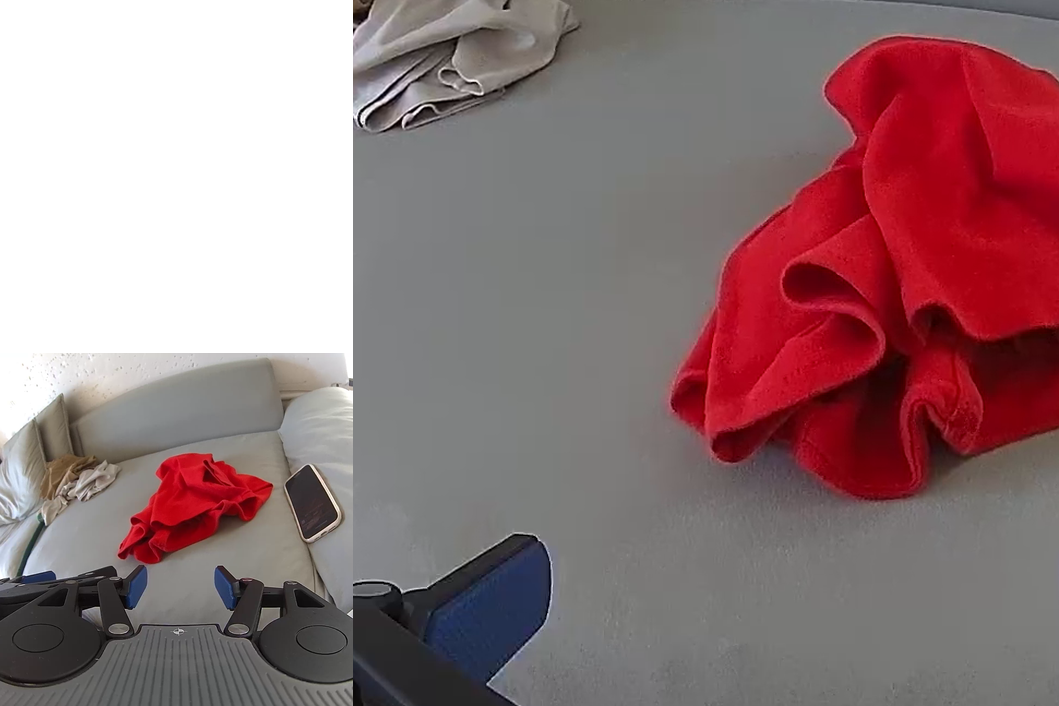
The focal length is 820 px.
Q: Range to the grey sofa seat located at 420,344 in cm? Answer in a sentence.
A: Its depth is about 37.9 cm.
Q: how far away is the crumpled red garment located at 967,267 from the camera in this shot
In cm, please. Tell me briefly.
A: Somewhere near 31.6 cm.
Q: is point 513,603 behind point 819,589 depth-wise
Yes or no?
A: No.
Q: Which of the two, point 673,631 or point 432,255, is further from the camera? Tell me briefly.
A: Probably point 432,255.
Q: Point 583,582 is how far from the camera in cm? Tell me briefly.
A: Roughly 28.3 cm.
